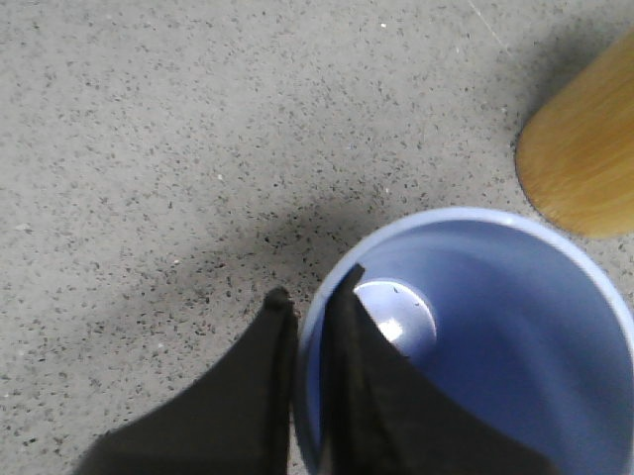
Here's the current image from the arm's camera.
depth to the spot at pixel (94, 15)	279 mm
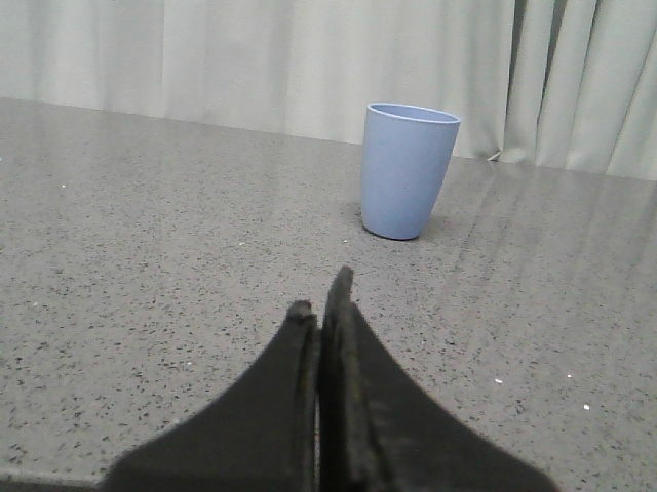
depth to the spot at pixel (87, 101)	760 mm
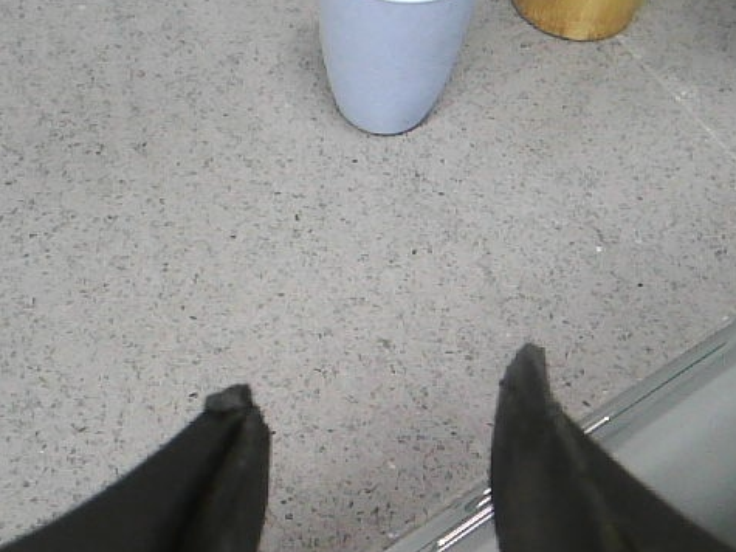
depth to the spot at pixel (24, 419)	332 mm
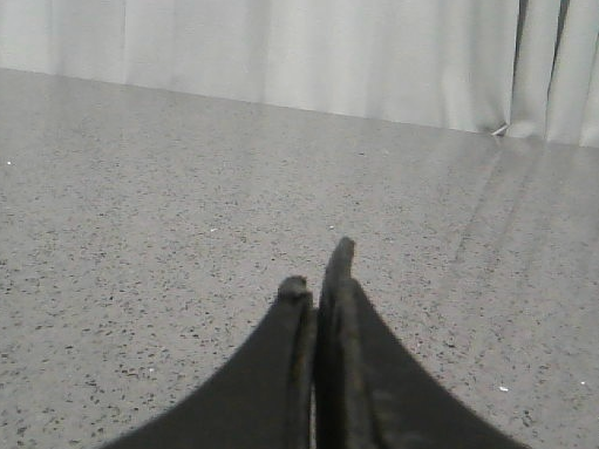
depth to the spot at pixel (352, 348)	88 mm
